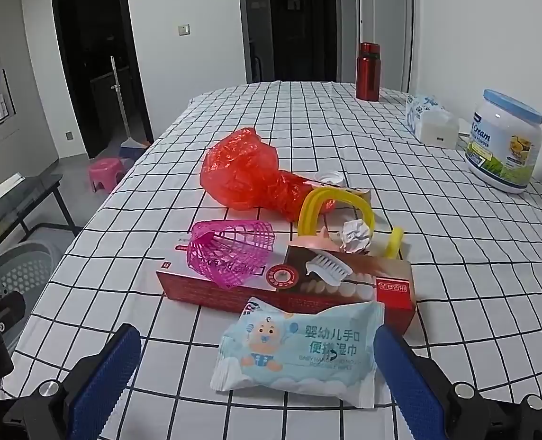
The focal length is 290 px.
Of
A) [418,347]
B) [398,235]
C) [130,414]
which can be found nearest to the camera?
[130,414]

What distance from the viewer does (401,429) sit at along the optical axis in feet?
0.476

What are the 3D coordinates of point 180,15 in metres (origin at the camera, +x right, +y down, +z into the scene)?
(-0.675, -1.643, 1.804)

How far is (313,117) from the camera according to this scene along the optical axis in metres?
0.645

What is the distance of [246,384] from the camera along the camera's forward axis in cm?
16.9

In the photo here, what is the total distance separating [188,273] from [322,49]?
3805 millimetres

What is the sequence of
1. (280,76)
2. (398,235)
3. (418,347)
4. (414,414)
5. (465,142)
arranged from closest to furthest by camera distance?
(414,414) → (418,347) → (398,235) → (465,142) → (280,76)

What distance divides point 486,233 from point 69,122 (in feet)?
10.808

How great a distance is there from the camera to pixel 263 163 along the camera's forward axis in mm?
306

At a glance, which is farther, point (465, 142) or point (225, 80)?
point (225, 80)

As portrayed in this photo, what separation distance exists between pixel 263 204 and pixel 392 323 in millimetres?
191

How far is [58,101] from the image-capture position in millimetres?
2208

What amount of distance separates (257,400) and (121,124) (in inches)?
144.21

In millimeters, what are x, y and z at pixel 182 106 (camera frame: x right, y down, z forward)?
(-745, -997, 2313)

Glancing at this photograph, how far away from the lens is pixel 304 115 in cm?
66.0

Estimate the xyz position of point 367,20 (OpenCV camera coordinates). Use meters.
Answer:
(0.765, -1.589, 1.809)

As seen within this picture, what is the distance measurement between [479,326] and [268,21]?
3.619m

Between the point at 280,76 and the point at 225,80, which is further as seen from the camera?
the point at 280,76

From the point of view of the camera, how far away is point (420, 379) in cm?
7.0

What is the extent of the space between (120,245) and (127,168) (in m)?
2.125

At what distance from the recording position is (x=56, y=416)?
4.8cm

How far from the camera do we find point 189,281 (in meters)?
0.224

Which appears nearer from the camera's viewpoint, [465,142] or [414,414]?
[414,414]
